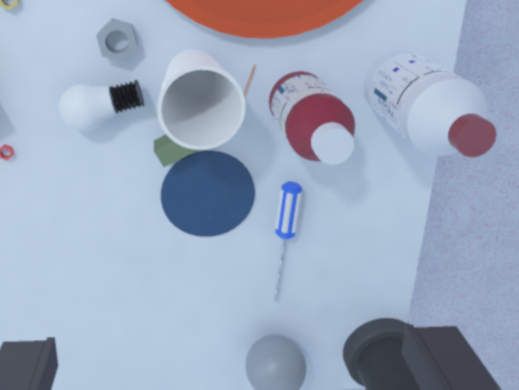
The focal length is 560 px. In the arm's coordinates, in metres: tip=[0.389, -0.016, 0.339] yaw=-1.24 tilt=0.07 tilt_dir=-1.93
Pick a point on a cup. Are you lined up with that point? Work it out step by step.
Cup: at (199, 102)
Where the gripper would land: (181, 74)
Error right in the picture ≈ 0.019 m
Error up in the picture ≈ -0.049 m
Picture right, in the arm's axes = (cos(yaw), sin(yaw)) = (cos(-1.24), sin(-1.24)) = (0.325, -0.946)
Picture up, in the arm's axes = (-sin(yaw), cos(yaw)) = (0.946, 0.325)
Move = error right × picture right + error up × picture up = 0.019 × (0.325, -0.946) + (-0.049) × (0.946, 0.325) = (-0.040, -0.034) m
Goal = tip + move = (0.389, -0.016) + (-0.040, -0.034) = (0.349, -0.050) m
Distance to move = √((-0.040)² + (-0.034)²) = 0.052 m
Lined up (within 0.02 m)? 0.052 ≥ 0.02, so no
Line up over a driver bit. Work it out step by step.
Driver bit: at (249, 80)
Where the gripper would land: (181, 74)
Error right in the picture ≈ 0.068 m
Error up in the picture ≈ -0.034 m
Picture right, in the arm's axes = (cos(yaw), sin(yaw)) = (cos(-1.24), sin(-1.24)) = (0.325, -0.946)
Picture up, in the arm's axes = (-sin(yaw), cos(yaw)) = (0.946, 0.325)
Move = error right × picture right + error up × picture up = 0.068 × (0.325, -0.946) + (-0.034) × (0.946, 0.325) = (-0.010, -0.075) m
Goal = tip + move = (0.389, -0.016) + (-0.010, -0.075) = (0.379, -0.091) m
Distance to move = √((-0.010)² + (-0.075)²) = 0.076 m
Lined up already (within 0.02 m)? 0.076 ≥ 0.02, so no
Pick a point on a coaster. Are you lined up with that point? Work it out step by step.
Coaster: at (208, 193)
Where the gripper would land: (181, 74)
Error right in the picture ≈ 0.028 m
Error up in the picture ≈ -0.150 m
Picture right, in the arm's axes = (cos(yaw), sin(yaw)) = (cos(-1.24), sin(-1.24)) = (0.325, -0.946)
Picture up, in the arm's axes = (-sin(yaw), cos(yaw)) = (0.946, 0.325)
Move = error right × picture right + error up × picture up = 0.028 × (0.325, -0.946) + (-0.150) × (0.946, 0.325) = (-0.133, -0.075) m
Goal = tip + move = (0.389, -0.016) + (-0.133, -0.075) = (0.256, -0.091) m
Distance to move = √((-0.133)² + (-0.075)²) = 0.153 m
Lined up (within 0.02 m)? 0.153 ≥ 0.02, so no
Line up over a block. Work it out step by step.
Block: at (169, 151)
Where the gripper would land: (181, 74)
Error right in the picture ≈ -0.009 m
Error up in the picture ≈ -0.092 m
Picture right, in the arm's axes = (cos(yaw), sin(yaw)) = (cos(-1.24), sin(-1.24)) = (0.325, -0.946)
Picture up, in the arm's axes = (-sin(yaw), cos(yaw)) = (0.946, 0.325)
Move = error right × picture right + error up × picture up = -0.009 × (0.325, -0.946) + (-0.092) × (0.946, 0.325) = (-0.090, -0.021) m
Goal = tip + move = (0.389, -0.016) + (-0.090, -0.021) = (0.299, -0.037) m
Distance to move = √((-0.090)² + (-0.021)²) = 0.092 m
Lined up already (within 0.02 m)? 0.092 ≥ 0.02, so no
